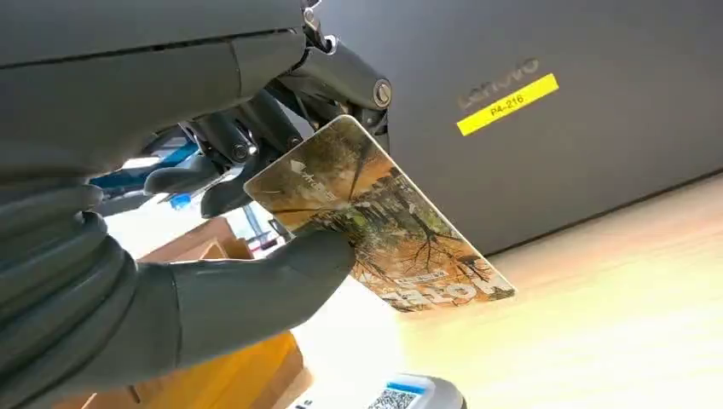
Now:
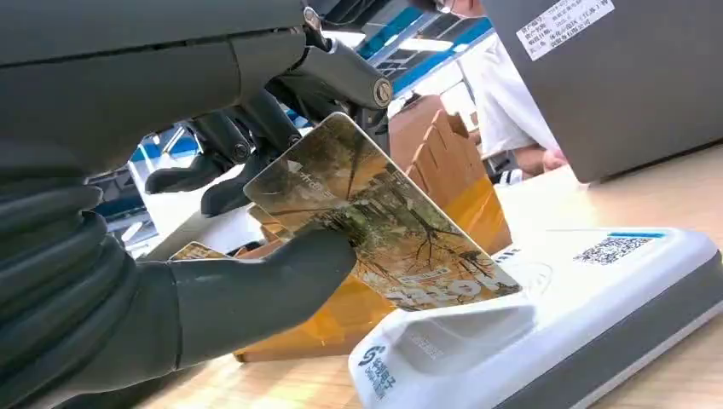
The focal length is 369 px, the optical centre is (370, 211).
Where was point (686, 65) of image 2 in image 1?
[441, 198]
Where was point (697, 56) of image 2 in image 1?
[447, 193]
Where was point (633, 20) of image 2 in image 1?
[397, 157]
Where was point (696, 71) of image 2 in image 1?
[448, 204]
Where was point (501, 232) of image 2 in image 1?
[284, 361]
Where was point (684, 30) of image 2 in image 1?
[434, 171]
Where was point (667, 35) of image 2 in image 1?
[423, 173]
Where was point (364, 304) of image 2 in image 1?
out of view
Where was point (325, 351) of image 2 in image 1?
out of view
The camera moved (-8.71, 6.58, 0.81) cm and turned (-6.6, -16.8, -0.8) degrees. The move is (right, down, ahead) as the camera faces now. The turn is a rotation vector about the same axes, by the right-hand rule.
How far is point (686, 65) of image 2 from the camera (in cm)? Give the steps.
In image 1: (441, 198)
Lens distortion: small
With the camera's turn undone = (441, 198) rotated by (6.6, 16.8, 0.8) degrees = (566, 153)
Disparity in x = 566 − 686 = -120 px
Pixels from centre = 566 − 370 = 196 px
Depth = (focal length × move right − pixels from centre × move ahead) / disparity = (369 × (-8.71) − 196 × 0.81) / (-120) = (-3213.99 − 158.76) / (-120) = -3372.75 / (-120) = 28.1 cm
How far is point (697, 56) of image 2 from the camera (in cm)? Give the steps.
In image 1: (447, 193)
Lens distortion: small
With the camera's turn undone = (447, 193) rotated by (6.6, 16.8, 0.8) degrees = (574, 147)
Disparity in x = 574 − 697 = -123 px
Pixels from centre = 574 − 370 = 204 px
Depth = (focal length × move right − pixels from centre × move ahead) / disparity = (369 × (-8.71) − 204 × 0.81) / (-123) = (-3213.99 − 165.24) / (-123) = -3379.23 / (-123) = 27.5 cm
